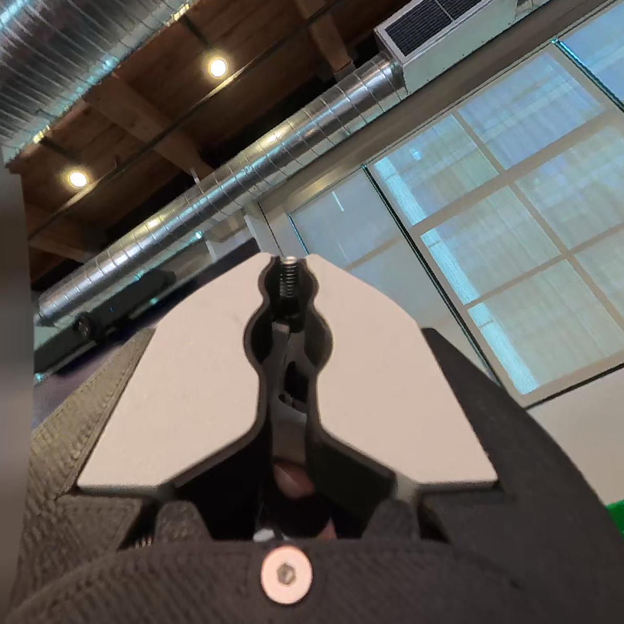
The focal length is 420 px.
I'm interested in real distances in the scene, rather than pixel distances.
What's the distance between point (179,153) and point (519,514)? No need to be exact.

It comes to 3.16 m.

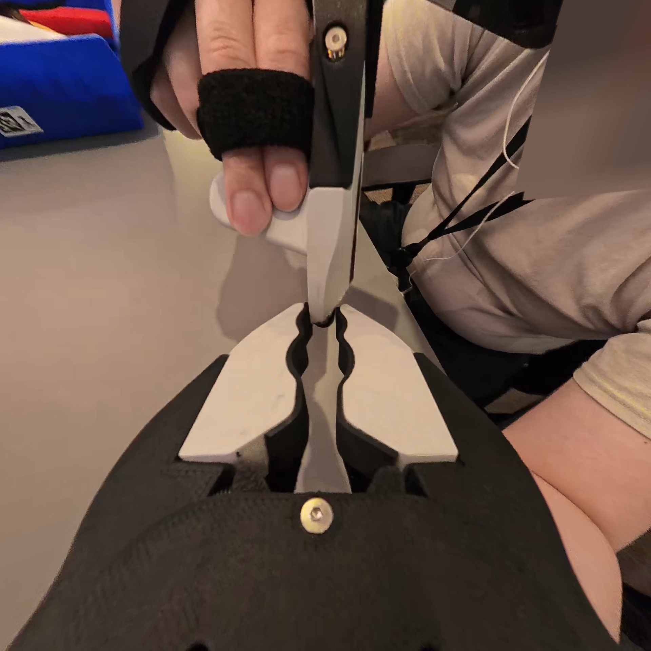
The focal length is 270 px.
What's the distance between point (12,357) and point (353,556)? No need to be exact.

It comes to 0.38 m.

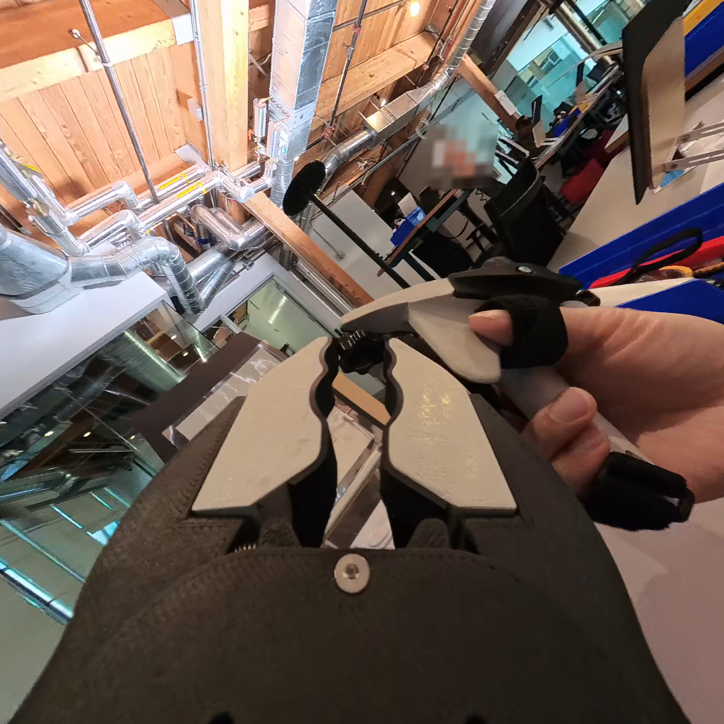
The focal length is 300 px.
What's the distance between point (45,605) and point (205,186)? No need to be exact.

It comes to 5.13 m.

